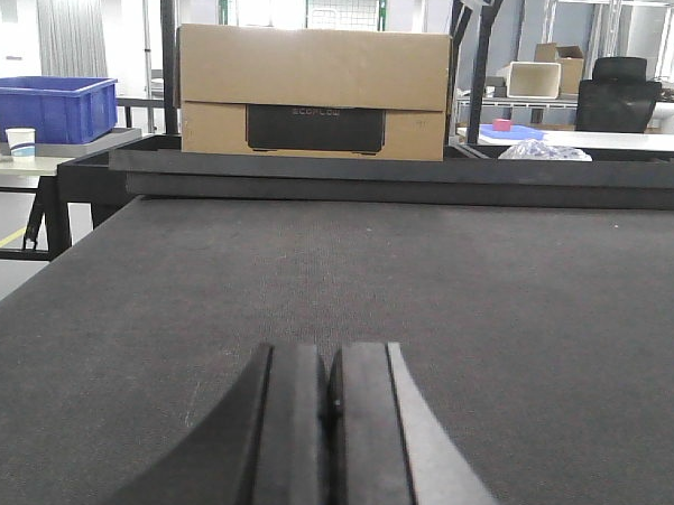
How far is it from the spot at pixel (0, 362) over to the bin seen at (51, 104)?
About 107.0 centimetres.
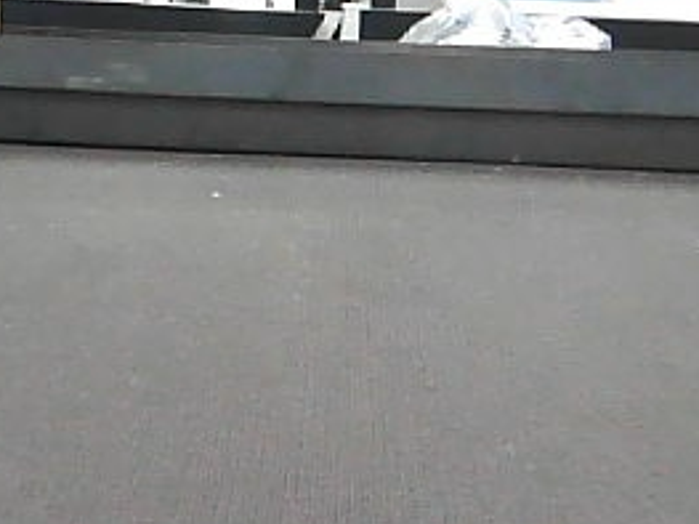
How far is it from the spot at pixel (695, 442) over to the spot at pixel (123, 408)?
About 23.1 centimetres.
